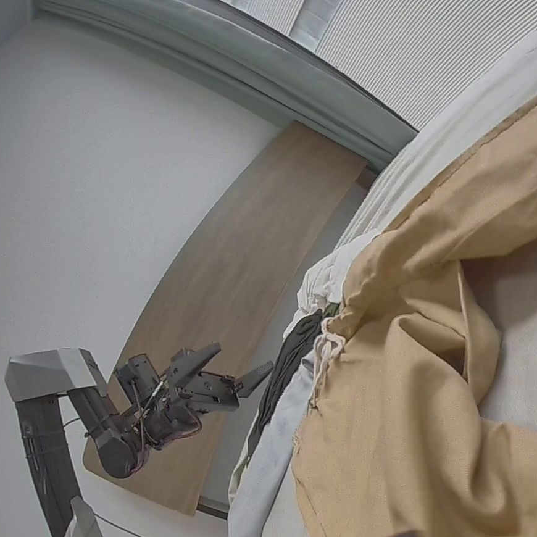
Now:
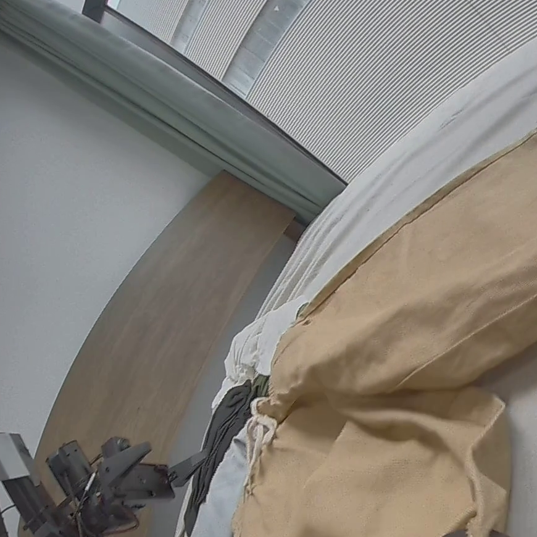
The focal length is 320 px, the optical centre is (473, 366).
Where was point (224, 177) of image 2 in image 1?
[296, 127]
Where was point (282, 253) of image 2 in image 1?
[354, 199]
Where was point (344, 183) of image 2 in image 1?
[416, 130]
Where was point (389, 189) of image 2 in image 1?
[465, 122]
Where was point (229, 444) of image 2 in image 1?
[297, 367]
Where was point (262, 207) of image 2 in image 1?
[334, 156]
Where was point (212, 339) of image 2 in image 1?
[285, 279]
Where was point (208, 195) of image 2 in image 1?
[280, 144]
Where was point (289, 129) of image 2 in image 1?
[360, 79]
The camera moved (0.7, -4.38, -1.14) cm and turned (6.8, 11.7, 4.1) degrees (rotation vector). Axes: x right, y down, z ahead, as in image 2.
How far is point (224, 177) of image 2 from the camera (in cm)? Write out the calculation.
Same point in image 1: (296, 127)
Lens distortion: too large to triangulate
Estimated depth ≈ 99.4 cm
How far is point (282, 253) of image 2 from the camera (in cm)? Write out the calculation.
Same point in image 1: (354, 199)
Lens distortion: too large to triangulate
Estimated depth ≈ 119.8 cm
